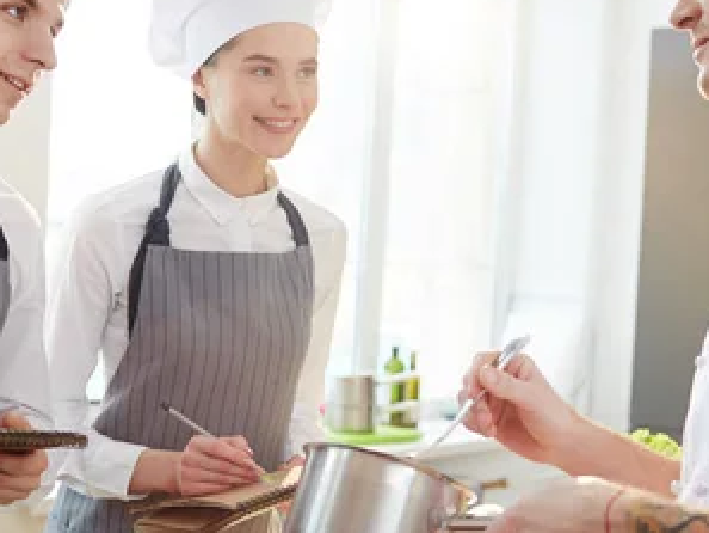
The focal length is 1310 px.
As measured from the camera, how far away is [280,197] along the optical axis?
268cm

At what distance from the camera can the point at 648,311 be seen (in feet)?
14.9

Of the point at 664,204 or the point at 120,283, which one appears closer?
the point at 120,283

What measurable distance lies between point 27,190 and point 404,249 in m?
2.20

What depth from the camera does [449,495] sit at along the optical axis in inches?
57.3

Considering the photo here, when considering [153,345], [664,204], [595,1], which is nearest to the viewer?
[153,345]

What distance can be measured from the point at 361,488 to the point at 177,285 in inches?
41.0

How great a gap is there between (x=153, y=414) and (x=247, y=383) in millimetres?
186

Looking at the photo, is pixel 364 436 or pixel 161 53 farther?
pixel 364 436

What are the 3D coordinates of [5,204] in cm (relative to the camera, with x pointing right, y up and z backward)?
(-56, 10, -211)

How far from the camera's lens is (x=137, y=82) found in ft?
12.4

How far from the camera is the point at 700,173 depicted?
438 cm

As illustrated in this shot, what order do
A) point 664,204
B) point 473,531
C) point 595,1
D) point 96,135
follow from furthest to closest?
point 595,1, point 664,204, point 96,135, point 473,531

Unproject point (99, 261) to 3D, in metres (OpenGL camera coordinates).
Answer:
(-0.47, 0.01, -2.40)

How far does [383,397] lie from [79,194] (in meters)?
1.54

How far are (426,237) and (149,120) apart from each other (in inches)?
64.3

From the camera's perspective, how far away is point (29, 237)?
83.8 inches

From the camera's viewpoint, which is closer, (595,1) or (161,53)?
(161,53)

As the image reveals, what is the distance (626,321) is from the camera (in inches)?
209

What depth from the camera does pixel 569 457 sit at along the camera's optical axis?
5.65 feet

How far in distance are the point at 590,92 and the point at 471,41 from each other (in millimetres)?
523

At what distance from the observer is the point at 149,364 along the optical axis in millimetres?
2402

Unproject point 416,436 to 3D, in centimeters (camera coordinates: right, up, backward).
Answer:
(21, -58, -447)
